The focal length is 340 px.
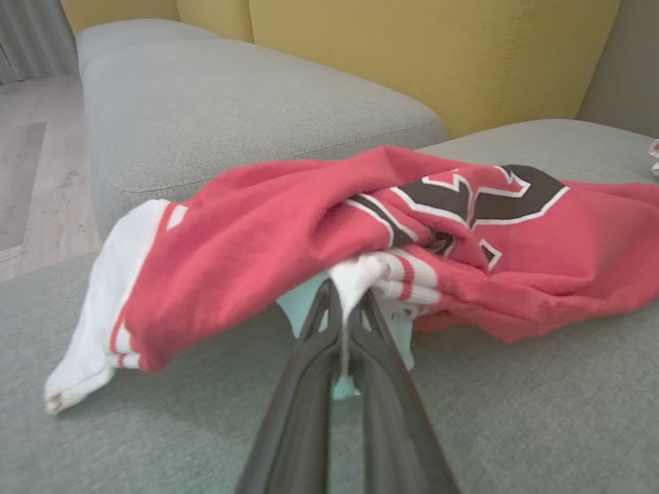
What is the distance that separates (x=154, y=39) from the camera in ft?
4.21

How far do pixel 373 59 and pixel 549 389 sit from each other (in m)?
0.79

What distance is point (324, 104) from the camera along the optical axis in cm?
54.2

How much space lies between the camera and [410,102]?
60.8cm

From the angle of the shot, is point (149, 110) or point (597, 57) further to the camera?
point (597, 57)

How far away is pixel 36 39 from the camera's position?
2441 millimetres

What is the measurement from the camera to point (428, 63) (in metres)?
0.64

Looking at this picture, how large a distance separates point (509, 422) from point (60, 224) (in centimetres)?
116.5

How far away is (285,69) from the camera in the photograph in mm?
723

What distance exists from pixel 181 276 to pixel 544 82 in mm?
687

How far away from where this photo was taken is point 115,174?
1.389 ft

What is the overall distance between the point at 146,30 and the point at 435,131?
5.019ft

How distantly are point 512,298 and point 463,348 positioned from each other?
0.04 meters

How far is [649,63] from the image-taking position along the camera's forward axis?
0.58 metres

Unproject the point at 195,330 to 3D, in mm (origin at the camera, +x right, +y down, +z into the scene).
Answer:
(-43, 27, 109)

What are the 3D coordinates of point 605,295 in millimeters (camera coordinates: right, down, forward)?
(132, 23, 151)

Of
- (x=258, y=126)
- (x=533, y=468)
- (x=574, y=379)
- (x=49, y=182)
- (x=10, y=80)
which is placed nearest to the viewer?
(x=533, y=468)

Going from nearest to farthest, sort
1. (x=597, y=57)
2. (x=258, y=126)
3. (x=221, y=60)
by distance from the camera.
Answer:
(x=258, y=126) < (x=597, y=57) < (x=221, y=60)

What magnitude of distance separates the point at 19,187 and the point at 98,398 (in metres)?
1.39

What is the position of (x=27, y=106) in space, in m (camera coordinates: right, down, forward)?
(-1.705, -0.796, 1.922)

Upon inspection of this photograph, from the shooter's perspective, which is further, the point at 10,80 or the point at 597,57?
the point at 10,80

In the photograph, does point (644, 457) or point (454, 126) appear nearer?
point (644, 457)

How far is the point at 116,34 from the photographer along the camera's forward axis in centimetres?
144.5
